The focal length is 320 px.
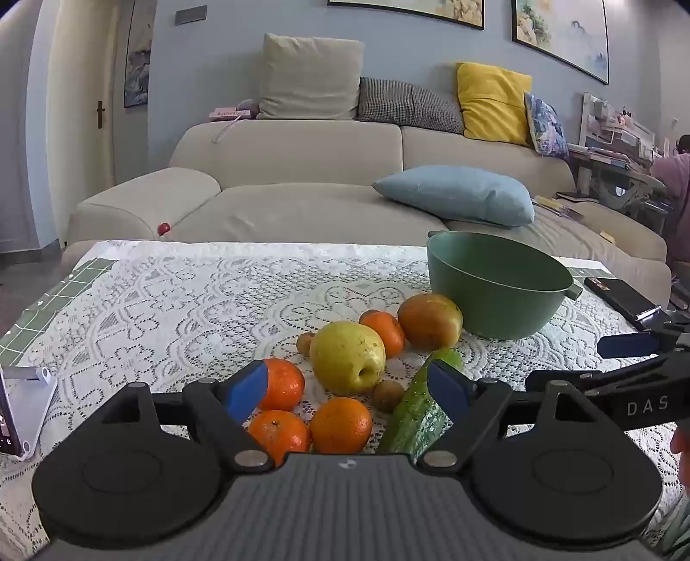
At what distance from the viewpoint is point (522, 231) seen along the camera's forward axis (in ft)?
2.598

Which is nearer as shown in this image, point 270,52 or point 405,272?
point 405,272

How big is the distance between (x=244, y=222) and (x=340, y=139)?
2.399 feet

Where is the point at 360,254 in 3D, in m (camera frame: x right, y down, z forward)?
(0.025, -0.060, 0.565)

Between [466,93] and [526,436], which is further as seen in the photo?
[466,93]

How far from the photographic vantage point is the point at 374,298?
0.429 metres

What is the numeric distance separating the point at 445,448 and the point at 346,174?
1.277 meters

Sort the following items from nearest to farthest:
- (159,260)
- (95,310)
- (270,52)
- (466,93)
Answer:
(95,310) → (159,260) → (270,52) → (466,93)

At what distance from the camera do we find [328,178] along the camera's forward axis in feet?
4.058

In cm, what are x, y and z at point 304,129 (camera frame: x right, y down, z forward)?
(-17.3, -65.9, 121.3)

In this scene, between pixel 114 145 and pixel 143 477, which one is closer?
pixel 143 477

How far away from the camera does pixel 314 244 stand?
60.2 cm

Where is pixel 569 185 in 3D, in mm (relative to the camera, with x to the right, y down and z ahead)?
(1190, -547, 1352)

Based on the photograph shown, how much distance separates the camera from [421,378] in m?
0.244

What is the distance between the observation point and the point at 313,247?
0.583 m

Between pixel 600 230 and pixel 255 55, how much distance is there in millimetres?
1683

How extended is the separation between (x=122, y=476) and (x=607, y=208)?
5.459ft

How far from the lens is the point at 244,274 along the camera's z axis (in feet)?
1.553

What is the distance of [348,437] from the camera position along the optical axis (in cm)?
19.9

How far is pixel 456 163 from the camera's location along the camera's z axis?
128.8cm

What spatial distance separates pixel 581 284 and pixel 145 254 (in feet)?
2.783

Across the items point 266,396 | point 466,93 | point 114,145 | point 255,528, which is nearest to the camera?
point 255,528

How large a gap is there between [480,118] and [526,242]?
853 millimetres
